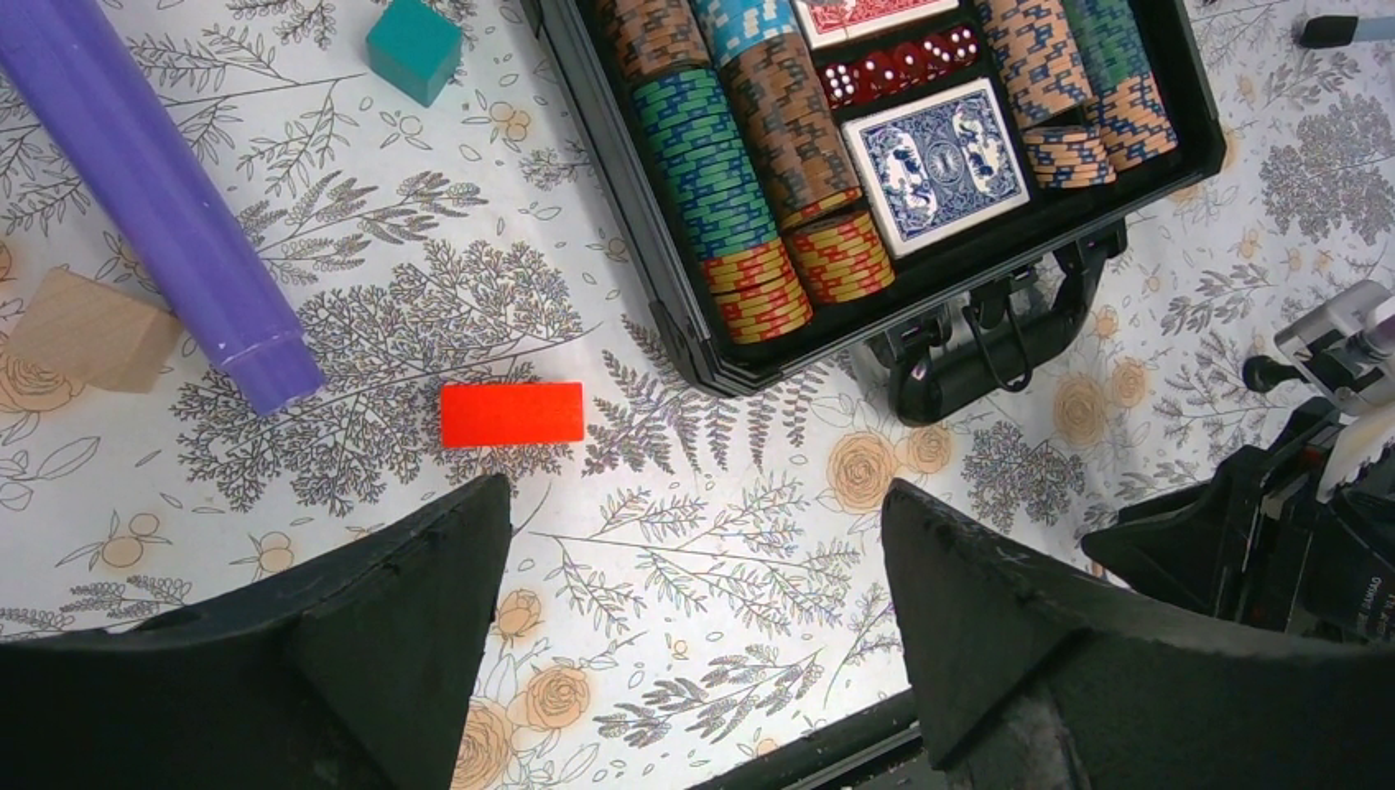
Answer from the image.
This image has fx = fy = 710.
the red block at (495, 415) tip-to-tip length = 2.1 in
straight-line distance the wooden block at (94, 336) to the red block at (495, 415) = 5.0 in
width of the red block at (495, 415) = 0.9 in
